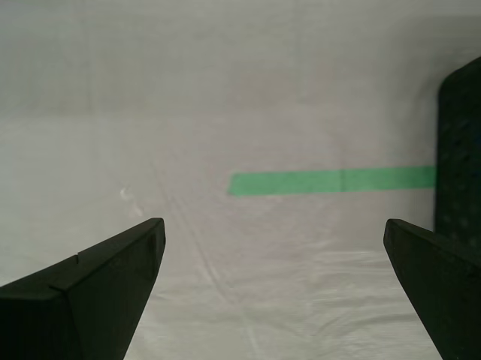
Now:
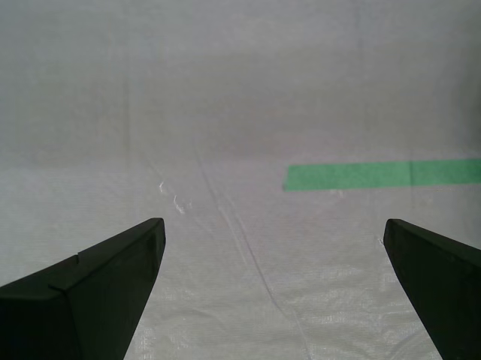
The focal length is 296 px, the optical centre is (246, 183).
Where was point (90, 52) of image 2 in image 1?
[56, 72]
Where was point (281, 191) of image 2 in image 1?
[225, 196]
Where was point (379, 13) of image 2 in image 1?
[319, 30]
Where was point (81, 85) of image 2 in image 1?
[50, 102]
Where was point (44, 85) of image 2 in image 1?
[18, 103]
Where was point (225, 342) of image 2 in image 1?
[178, 321]
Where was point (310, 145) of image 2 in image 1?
[252, 156]
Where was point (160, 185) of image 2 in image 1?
[121, 191]
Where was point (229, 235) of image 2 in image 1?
[180, 233]
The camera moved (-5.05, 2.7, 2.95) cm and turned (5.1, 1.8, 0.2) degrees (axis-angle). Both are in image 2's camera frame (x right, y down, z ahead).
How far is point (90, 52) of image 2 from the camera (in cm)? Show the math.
Same point in image 1: (56, 72)
Lens distortion: small
Without the rotation = (56, 72) rotated by (-5.1, -1.8, -0.2) degrees = (48, 100)
Parallax in y = 100 − 52 = 48 px
Pixels from centre = 100 − 183 = -83 px
Depth = (focal length × move down − pixels from centre × move ahead) ÷ parallax = (296 × 2.7 − (-83) × 2.95) ÷ 48 = (799.2 − (-244.85)) ÷ 48 = 1044.05 ÷ 48 = 21.8 cm
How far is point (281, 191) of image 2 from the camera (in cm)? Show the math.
Same point in image 1: (225, 196)
Lens distortion: small
Without the rotation = (225, 196) rotated by (-5.1, -1.8, -0.2) degrees = (216, 223)
Parallax in x = 216 − 281 = -65 px
Pixels from centre = 216 − 246 = -30 px
Depth = (focal length × move right − pixels from centre × move ahead) ÷ parallax = (296 × (-5.05) − (-30) × 2.95) ÷ (-65) = (-1494.8 − (-88.5)) ÷ (-65) = -1406.3 ÷ (-65) = 21.6 cm
